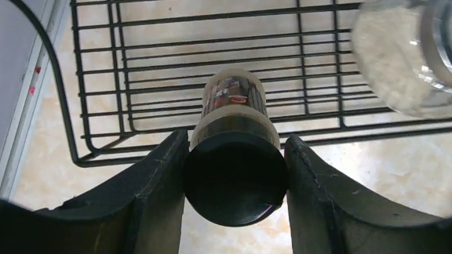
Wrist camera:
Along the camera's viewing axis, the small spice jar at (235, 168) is 12.5 centimeters out.
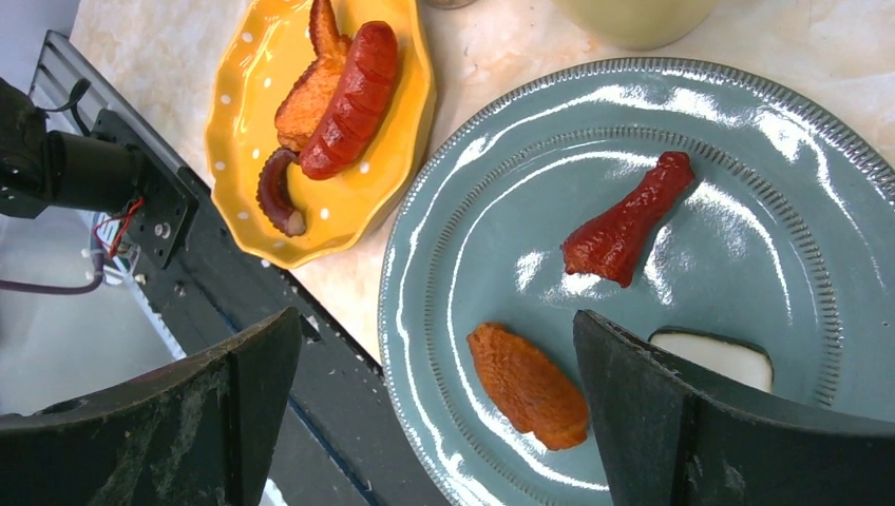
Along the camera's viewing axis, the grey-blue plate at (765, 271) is 16.8 centimeters out.
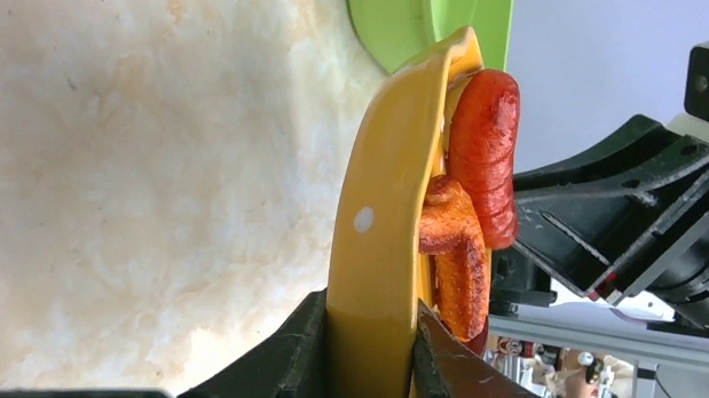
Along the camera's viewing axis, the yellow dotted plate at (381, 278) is 11.3 centimeters out.
